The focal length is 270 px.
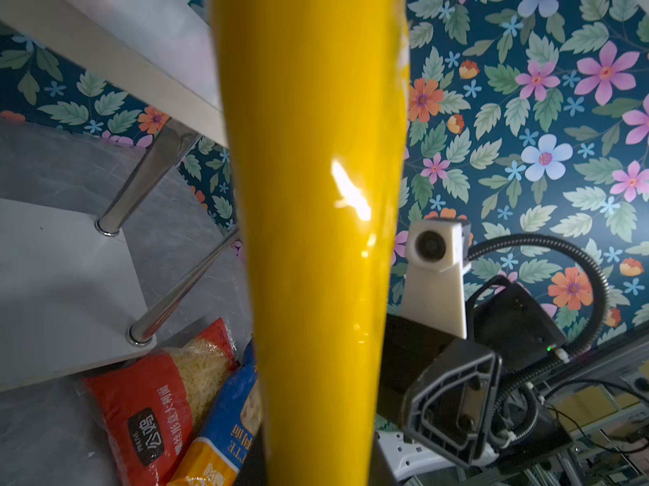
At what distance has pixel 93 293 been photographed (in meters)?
0.312

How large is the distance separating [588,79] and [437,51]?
0.948 ft

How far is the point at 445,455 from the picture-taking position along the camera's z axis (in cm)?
8.1

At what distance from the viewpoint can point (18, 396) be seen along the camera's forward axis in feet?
0.857

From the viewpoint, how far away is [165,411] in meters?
0.312

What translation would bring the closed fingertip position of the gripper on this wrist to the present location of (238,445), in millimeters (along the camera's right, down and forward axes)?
(-106, 191, 249)

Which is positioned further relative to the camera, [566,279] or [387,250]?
[566,279]

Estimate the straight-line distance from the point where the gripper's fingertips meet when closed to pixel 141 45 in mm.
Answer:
145

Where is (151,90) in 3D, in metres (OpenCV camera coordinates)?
(-0.073, -0.060, 0.114)

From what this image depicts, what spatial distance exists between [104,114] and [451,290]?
0.723 metres

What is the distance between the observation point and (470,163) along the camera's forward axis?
61.3 centimetres

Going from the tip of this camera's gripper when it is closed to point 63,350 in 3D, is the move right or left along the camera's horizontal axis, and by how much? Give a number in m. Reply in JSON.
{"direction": "left", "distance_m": 0.254}

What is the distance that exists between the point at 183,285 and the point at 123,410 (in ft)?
0.485

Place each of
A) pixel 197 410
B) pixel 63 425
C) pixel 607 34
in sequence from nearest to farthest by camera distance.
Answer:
pixel 63 425, pixel 197 410, pixel 607 34

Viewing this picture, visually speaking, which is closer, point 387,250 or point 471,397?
point 387,250

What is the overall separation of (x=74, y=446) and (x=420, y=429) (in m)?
0.353

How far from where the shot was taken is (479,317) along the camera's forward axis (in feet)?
0.814

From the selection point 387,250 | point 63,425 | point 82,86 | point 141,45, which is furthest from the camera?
point 82,86

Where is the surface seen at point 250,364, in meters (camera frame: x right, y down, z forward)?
(-0.126, 0.192, 0.452)

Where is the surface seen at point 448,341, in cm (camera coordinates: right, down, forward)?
(8.5, 6.4, 18.8)

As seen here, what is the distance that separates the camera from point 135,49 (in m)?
0.102

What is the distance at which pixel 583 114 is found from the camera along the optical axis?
0.553 m

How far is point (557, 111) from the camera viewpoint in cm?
56.2

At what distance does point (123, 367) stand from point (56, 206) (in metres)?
0.265

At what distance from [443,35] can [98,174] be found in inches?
29.74

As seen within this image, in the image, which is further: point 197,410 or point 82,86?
point 82,86

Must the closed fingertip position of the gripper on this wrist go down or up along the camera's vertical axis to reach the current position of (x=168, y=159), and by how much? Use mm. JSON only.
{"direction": "up", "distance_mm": 150}
